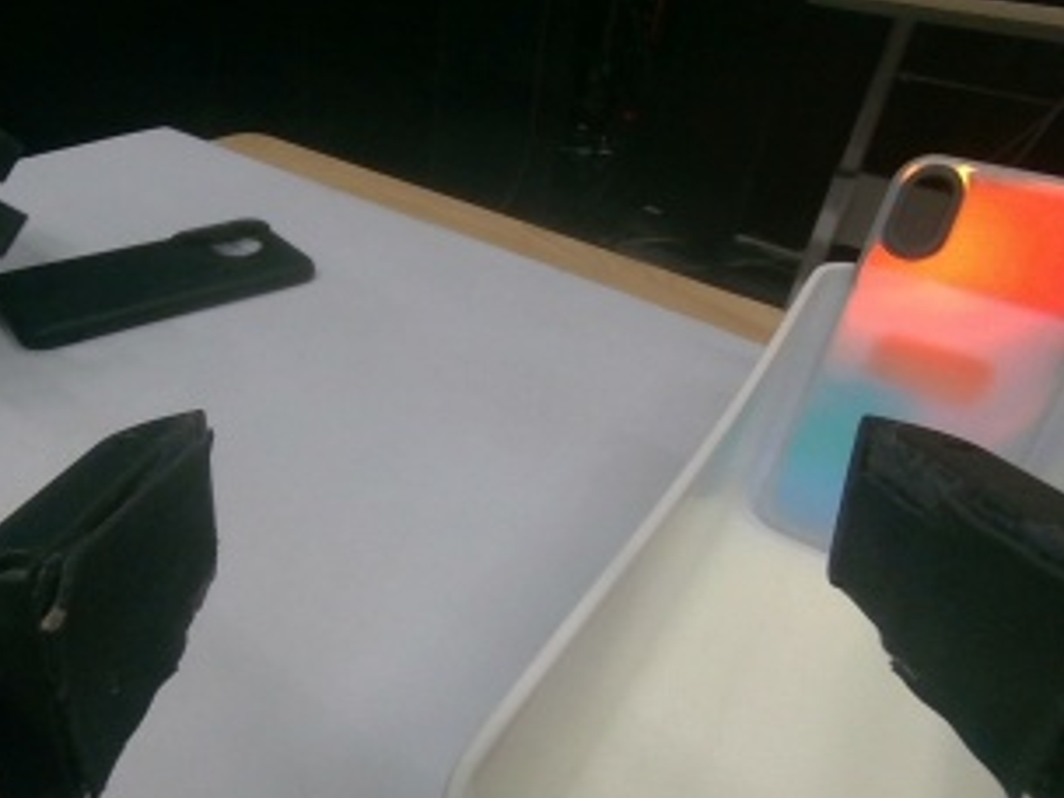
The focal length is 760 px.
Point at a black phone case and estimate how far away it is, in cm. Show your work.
Position in the image: (78, 299)
Endpoints: (0, 316), (297, 249)
Apparent span = √((297 − 0)² + (316 − 249)²) = 304 px
True span ≈ 16.2 cm
Depth = focal length × true span ÷ apparent span = 760 × 16.2 ÷ 304 = 40.5 cm
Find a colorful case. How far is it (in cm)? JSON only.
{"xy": [1002, 243], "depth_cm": 25.7}
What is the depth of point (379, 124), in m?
1.631
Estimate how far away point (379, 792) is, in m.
0.207
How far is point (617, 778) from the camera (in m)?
0.213
